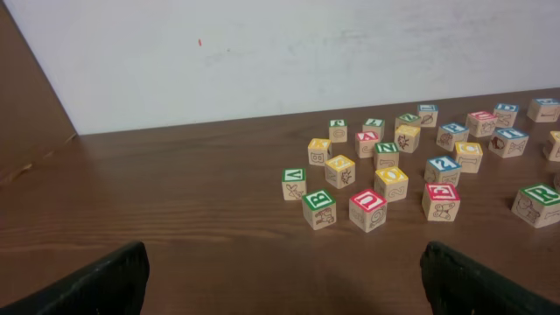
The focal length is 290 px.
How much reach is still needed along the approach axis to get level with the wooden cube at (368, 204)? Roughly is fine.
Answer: Approx. 18 centimetres
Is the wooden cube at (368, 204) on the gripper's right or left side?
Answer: Right
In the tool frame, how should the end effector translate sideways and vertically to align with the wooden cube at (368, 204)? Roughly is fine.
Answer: 9 centimetres to the right, 11 centimetres down
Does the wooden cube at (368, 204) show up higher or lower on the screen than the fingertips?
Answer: Higher
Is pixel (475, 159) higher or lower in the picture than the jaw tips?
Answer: Higher
